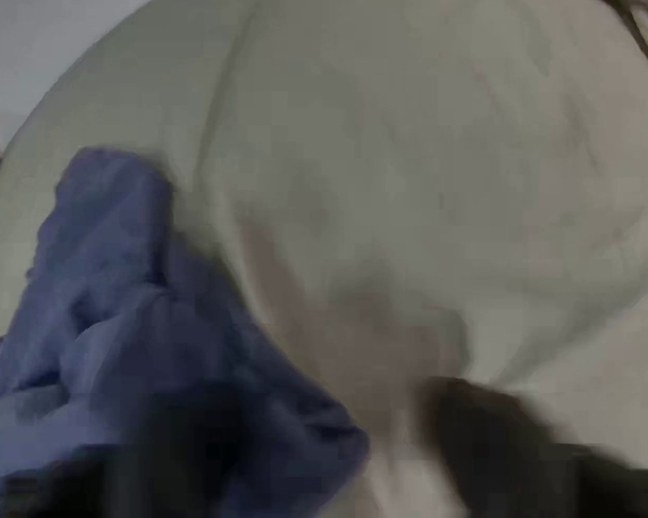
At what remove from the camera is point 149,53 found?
0.26m

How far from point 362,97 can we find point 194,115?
0.12m

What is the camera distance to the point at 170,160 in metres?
0.17

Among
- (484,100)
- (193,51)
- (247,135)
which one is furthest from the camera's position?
(193,51)

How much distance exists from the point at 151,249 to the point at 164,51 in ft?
0.86

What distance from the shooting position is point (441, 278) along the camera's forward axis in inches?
4.37

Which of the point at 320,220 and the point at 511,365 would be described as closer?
the point at 511,365

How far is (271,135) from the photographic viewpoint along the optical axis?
0.506ft

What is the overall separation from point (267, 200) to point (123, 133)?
0.594 feet

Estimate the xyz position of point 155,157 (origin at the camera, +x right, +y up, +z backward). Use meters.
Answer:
(-0.118, 0.070, -0.179)

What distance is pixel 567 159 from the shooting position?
0.11 m

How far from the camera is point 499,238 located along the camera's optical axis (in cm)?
10.9

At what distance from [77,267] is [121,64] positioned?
317mm

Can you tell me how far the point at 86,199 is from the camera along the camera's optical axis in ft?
0.58

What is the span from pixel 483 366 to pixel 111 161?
10.47 inches

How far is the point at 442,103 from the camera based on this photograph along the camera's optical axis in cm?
13.5

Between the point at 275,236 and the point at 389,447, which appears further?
the point at 275,236

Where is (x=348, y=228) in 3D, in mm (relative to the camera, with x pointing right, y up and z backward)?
(11, 13, -126)

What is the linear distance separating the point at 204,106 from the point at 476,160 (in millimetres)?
178

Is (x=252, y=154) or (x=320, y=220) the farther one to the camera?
(x=252, y=154)

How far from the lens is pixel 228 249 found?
5.44 inches

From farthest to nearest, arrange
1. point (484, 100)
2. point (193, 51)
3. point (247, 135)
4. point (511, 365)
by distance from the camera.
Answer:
point (193, 51) > point (247, 135) > point (484, 100) > point (511, 365)

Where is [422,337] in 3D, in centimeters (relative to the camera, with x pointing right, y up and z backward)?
(3.7, -3.0, -10.7)
